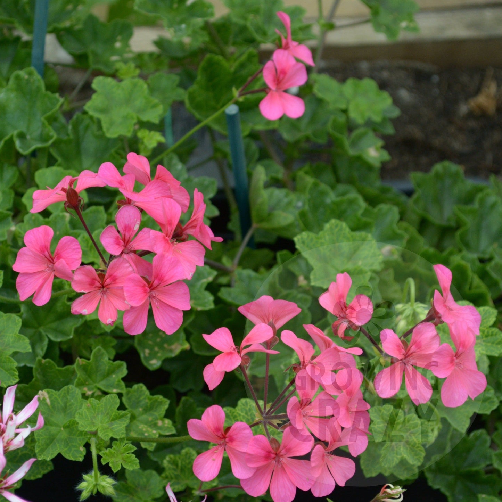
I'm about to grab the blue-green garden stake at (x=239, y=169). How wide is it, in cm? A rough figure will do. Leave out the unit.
1
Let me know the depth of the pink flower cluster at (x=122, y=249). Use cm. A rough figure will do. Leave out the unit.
47
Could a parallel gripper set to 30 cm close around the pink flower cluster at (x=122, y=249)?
yes
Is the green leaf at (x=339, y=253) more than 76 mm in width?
no
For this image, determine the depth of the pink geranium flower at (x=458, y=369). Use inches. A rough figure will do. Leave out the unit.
18
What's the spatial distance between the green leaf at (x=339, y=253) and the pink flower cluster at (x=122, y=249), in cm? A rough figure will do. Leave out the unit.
19
